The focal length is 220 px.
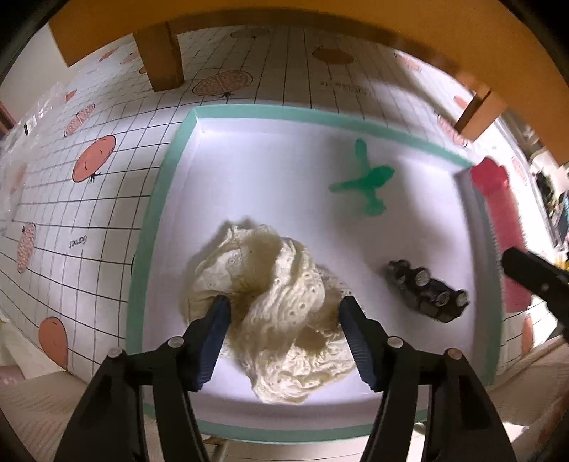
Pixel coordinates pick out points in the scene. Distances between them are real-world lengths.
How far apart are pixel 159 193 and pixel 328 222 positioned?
123 millimetres

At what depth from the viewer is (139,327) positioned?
110 millimetres

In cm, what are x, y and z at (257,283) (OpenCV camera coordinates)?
(-1.4, 2.2, 11.8)

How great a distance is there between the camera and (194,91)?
0.656 feet

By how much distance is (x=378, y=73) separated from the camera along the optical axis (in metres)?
0.24

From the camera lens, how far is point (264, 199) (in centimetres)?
15.8

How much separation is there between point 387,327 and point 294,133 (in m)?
0.18

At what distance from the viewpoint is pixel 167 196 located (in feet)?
0.46

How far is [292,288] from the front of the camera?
3.82 inches

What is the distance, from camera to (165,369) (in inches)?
2.25

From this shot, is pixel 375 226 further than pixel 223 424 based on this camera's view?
Yes

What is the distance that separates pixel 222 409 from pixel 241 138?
21.5 centimetres

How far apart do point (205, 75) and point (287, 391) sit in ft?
1.11

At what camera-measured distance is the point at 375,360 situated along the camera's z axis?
66 mm

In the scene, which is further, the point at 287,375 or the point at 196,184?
the point at 196,184

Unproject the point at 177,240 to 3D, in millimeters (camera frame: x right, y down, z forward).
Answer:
(-76, -3, 144)

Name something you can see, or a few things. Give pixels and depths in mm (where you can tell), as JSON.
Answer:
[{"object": "pink hair roller clip", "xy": [498, 220]}, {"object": "cream lace cloth", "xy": [270, 306]}, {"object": "black hair clip", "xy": [427, 291], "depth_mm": 116}]

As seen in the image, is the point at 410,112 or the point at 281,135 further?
the point at 410,112
